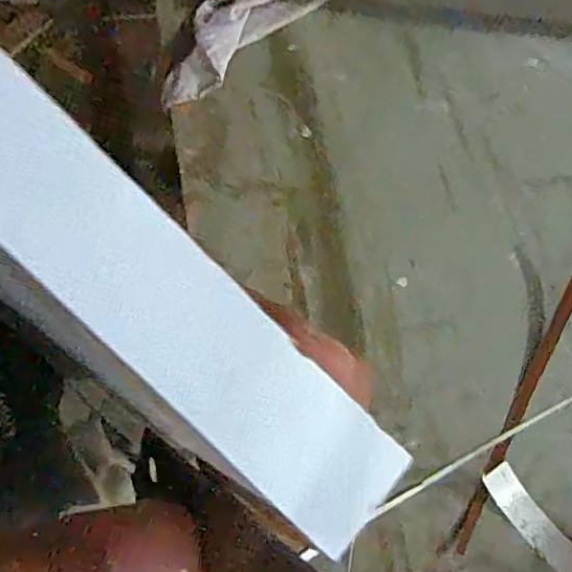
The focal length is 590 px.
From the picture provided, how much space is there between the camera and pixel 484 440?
476 millimetres

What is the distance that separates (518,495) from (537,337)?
0.458 ft

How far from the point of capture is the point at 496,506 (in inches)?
17.67

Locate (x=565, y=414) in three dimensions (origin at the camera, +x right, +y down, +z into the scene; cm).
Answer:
(24.2, 11.3, 48.6)

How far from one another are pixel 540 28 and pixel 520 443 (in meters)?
0.439

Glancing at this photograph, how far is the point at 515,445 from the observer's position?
48.4 centimetres

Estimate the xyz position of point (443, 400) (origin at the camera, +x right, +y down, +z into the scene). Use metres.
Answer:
(0.130, 0.097, 0.474)

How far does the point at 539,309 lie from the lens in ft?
1.649

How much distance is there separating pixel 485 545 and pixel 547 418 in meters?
0.123

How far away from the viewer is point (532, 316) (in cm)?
50.1

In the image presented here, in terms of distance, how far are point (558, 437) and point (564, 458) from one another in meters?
0.018

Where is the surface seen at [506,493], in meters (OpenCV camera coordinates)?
(0.178, 0.170, 0.451)

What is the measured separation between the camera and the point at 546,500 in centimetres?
45.9

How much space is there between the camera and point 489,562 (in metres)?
0.438

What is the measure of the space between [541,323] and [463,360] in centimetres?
8.6

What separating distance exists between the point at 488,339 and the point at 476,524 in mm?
152

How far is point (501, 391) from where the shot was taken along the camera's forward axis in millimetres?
489

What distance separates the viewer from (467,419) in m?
0.477
